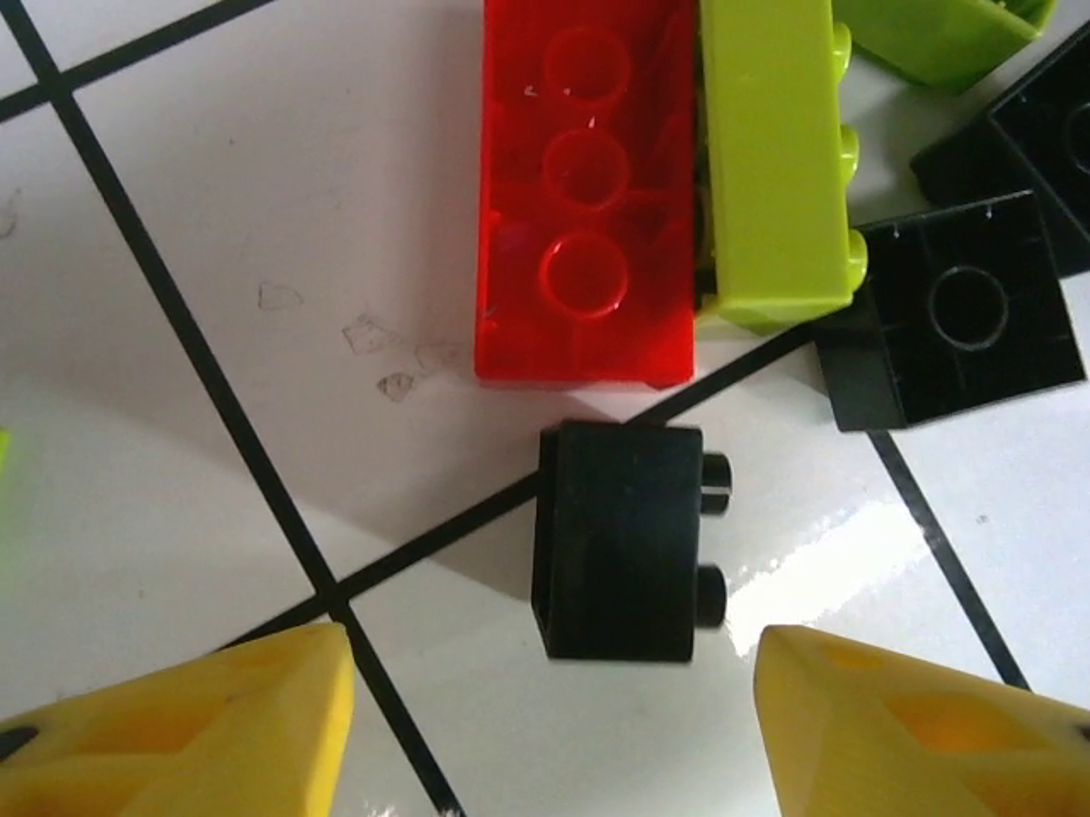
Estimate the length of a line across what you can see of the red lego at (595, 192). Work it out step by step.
Actual span: about 3.1 cm
Endpoints: (483, 192), (694, 193)
Span in pixels = sqrt((694 - 483)^2 + (193 - 192)^2) = 211 px
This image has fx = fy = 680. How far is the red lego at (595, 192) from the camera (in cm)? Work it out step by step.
Distance = focal length * actual span / span in pixels = 680 * 3.1 / 211 = 10.0 cm
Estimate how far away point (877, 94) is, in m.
0.128
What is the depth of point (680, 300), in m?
0.098
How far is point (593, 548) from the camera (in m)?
0.088
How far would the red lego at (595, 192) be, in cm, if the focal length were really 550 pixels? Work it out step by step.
Distance = focal length * actual span / span in pixels = 550 * 3.1 / 211 = 8.1 cm
